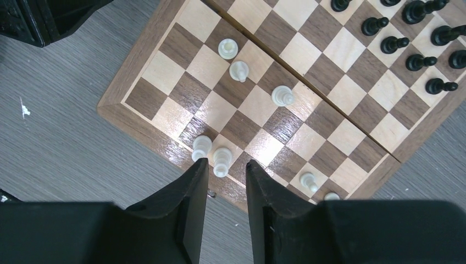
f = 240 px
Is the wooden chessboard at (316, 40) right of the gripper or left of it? right
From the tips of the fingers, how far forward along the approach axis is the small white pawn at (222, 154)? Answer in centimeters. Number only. 5.4
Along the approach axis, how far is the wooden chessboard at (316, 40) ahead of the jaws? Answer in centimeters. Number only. 12.5
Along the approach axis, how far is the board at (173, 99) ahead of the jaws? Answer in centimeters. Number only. 9.1
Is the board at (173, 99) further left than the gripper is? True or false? true
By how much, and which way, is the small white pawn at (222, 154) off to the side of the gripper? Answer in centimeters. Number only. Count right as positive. -0.4
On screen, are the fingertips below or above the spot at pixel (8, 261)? above
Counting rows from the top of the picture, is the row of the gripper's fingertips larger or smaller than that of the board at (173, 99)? larger
